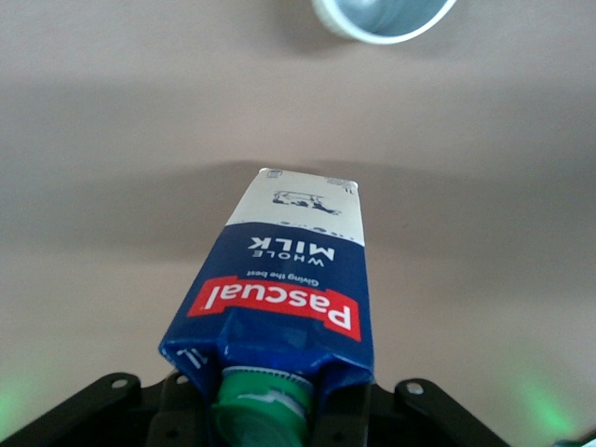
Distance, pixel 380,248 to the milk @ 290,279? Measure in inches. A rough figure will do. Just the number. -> 11
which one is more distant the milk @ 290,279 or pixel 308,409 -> milk @ 290,279
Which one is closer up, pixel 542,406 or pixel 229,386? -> pixel 229,386
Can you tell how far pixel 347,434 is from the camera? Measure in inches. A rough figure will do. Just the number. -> 3
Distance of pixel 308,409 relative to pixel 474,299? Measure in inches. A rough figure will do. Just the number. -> 15
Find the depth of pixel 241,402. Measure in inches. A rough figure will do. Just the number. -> 4
